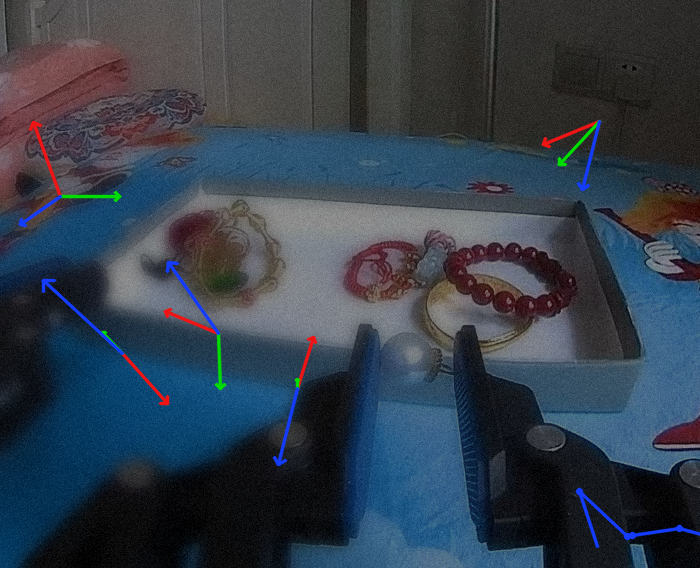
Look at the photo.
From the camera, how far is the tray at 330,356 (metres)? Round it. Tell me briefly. The camera is 0.21 m from the tray at 330,356.
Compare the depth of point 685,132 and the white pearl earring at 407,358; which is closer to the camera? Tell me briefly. Should be the white pearl earring at 407,358.
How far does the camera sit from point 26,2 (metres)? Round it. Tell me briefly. The camera is 1.40 m from point 26,2.
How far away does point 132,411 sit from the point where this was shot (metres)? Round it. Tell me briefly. Somewhere near 0.22 m.
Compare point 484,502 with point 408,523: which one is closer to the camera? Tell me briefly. Point 484,502 is the nearer one.
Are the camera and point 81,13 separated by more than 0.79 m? yep
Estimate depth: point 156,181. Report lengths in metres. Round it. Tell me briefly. It's 0.47 m away.
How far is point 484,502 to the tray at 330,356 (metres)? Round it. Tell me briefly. roughly 0.14 m
